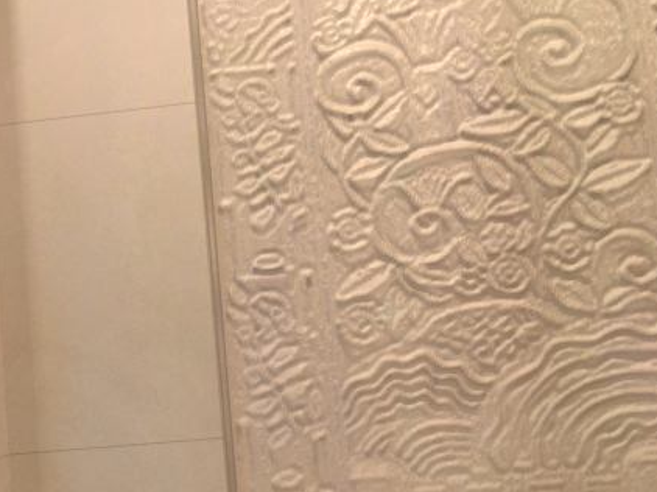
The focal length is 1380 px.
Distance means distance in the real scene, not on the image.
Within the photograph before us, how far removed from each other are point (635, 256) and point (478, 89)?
1.39 feet

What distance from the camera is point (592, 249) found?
2544mm

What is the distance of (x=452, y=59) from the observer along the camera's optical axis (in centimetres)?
260

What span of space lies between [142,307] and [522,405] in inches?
29.1

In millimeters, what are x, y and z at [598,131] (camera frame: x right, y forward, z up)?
(500, 2548, 212)

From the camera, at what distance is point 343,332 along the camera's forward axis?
103 inches

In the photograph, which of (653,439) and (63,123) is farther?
(63,123)

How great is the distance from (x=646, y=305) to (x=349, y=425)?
59 cm

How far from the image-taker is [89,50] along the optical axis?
2687mm

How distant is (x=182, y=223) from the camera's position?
8.68ft

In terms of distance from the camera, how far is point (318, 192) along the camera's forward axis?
104 inches

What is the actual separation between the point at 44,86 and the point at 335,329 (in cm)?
74

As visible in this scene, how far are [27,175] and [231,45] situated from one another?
47cm

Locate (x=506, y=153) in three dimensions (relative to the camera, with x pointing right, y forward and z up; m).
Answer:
(0.33, 2.58, 0.17)

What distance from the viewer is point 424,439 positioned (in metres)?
2.58

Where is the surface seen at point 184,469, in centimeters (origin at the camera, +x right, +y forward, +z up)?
(-27, 263, -42)

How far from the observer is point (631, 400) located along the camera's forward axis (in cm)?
253

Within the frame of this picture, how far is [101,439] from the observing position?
2.66 m

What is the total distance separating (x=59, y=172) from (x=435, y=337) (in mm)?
794

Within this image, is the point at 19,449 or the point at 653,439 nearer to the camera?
the point at 653,439
